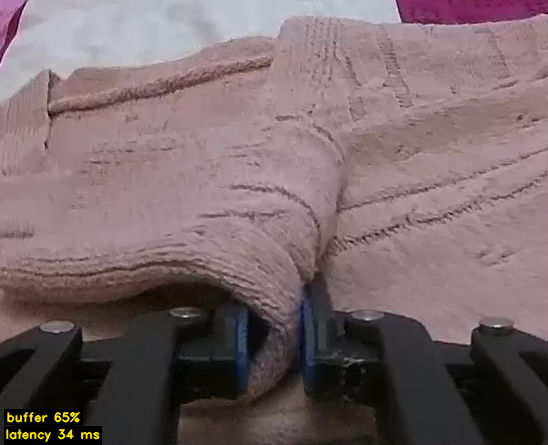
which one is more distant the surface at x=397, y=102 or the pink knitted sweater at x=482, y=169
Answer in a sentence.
Of the two, the surface at x=397, y=102 and the pink knitted sweater at x=482, y=169, the farther is the surface at x=397, y=102.
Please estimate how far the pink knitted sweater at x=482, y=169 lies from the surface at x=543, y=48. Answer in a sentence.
The distance of the pink knitted sweater at x=482, y=169 from the surface at x=543, y=48 is about 8.6 cm.
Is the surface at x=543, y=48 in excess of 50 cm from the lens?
no
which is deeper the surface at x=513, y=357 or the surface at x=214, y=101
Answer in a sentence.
Comparing the surface at x=513, y=357 with the surface at x=214, y=101, the object at greater depth is the surface at x=214, y=101.
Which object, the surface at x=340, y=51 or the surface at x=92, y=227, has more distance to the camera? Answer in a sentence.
When the surface at x=340, y=51 and the surface at x=92, y=227 are compared by camera distance, the farther is the surface at x=340, y=51.
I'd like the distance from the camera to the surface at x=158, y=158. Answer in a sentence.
From where the picture was taken, the surface at x=158, y=158 is about 19.7 cm away.
